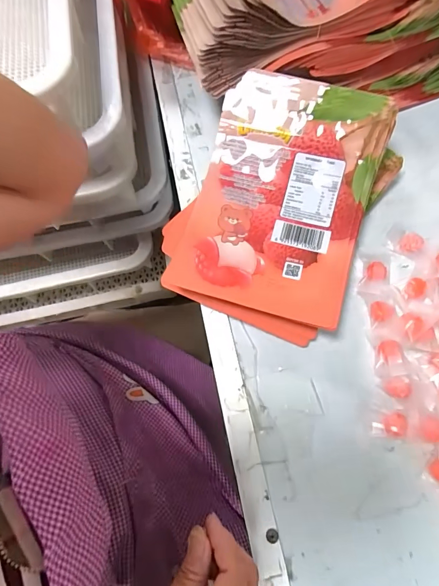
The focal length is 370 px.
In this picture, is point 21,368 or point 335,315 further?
point 335,315

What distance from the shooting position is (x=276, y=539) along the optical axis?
29.8 cm

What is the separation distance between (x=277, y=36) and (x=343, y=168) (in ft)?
0.521

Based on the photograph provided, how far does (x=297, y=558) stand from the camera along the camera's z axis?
0.961ft

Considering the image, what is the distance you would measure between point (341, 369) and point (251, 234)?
0.155 meters

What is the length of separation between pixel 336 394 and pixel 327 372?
0.021 m

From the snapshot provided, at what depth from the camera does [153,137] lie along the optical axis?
523mm

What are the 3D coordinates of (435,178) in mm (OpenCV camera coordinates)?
(245, -130, 420)

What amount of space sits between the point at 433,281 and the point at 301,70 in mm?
269

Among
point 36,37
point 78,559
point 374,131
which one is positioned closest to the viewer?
point 78,559

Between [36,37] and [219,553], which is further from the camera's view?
[36,37]

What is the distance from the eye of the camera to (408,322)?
1.096 ft

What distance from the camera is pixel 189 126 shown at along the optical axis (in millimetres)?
475

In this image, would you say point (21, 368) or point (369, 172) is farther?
point (369, 172)

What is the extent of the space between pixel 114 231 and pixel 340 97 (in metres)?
0.350

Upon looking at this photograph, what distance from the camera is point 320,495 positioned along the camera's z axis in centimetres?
30.8

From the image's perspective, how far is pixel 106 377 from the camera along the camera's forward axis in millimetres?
394

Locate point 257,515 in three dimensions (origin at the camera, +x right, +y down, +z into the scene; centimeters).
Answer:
(3.1, 18.3, 30.5)

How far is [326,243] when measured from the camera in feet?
1.183

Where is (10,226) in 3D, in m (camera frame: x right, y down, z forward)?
(-0.146, -0.046, 0.259)

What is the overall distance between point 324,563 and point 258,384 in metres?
0.146

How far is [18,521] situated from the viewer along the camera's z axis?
202 mm

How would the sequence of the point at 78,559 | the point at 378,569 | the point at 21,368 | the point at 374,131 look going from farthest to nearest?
the point at 374,131 → the point at 378,569 → the point at 21,368 → the point at 78,559
